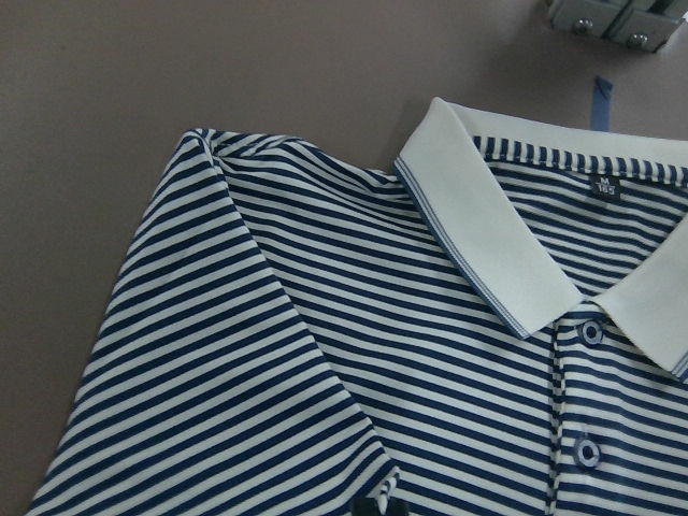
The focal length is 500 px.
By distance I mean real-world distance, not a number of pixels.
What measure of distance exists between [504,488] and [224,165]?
17.4 cm

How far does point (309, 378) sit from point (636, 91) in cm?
24.2

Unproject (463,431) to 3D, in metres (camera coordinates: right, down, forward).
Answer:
(0.046, 0.066, 0.194)

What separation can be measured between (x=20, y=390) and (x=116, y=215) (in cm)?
7.7

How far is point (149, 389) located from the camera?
0.595 ft

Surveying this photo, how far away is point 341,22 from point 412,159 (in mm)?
100

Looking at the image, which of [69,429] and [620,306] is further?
[620,306]

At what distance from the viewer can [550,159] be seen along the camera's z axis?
0.242 metres

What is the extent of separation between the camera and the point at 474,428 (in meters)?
0.195

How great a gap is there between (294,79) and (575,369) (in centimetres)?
18.9

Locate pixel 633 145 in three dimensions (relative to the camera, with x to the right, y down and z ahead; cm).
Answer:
(14.6, -5.8, 25.1)

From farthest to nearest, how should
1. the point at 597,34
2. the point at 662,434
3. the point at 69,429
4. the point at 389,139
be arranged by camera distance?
the point at 597,34 > the point at 389,139 > the point at 662,434 > the point at 69,429

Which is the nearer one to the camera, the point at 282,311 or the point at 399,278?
the point at 282,311

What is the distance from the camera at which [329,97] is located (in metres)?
0.252

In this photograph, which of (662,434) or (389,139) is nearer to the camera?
(662,434)

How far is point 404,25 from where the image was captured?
276 mm

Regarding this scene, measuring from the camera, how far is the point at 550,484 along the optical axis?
0.190m

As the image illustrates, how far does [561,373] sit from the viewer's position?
205 mm

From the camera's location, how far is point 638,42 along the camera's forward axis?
0.279 meters

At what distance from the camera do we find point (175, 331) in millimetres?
189

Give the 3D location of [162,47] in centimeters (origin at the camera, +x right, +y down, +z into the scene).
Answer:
(-9.1, -10.7, 25.1)

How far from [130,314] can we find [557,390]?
172 mm

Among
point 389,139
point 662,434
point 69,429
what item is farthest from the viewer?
point 389,139
